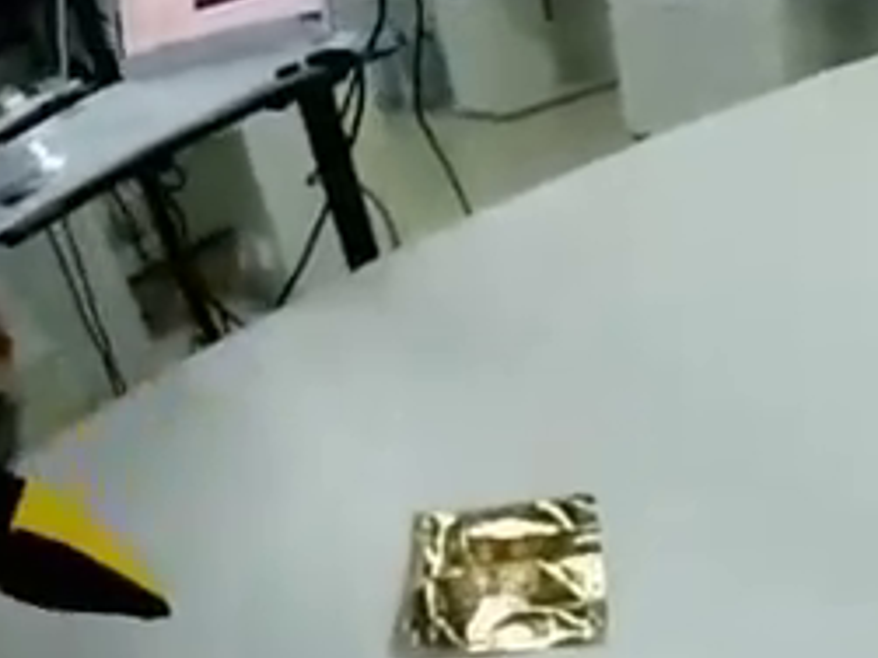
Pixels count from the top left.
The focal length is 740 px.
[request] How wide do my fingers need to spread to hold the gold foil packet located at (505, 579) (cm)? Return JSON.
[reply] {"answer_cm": 6.3}
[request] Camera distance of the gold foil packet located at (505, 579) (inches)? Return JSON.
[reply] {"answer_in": 9.1}
